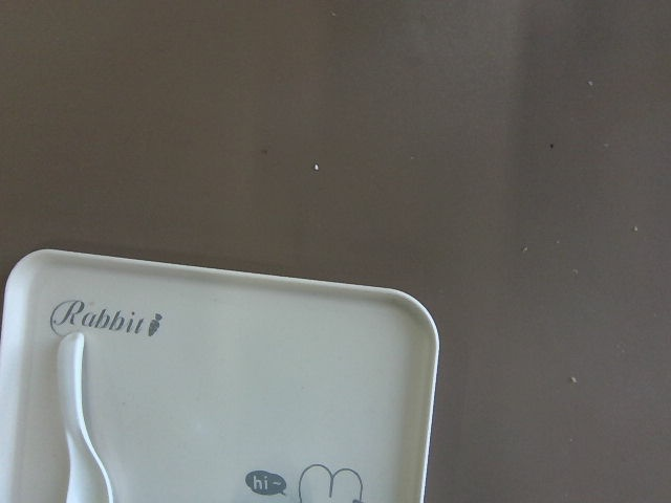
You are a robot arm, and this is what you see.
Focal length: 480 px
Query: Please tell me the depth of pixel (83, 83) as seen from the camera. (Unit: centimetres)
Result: 35.4
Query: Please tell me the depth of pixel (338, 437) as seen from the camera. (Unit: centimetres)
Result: 31.9
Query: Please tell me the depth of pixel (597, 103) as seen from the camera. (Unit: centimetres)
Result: 29.6
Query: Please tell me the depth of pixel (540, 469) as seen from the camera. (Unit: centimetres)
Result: 30.0
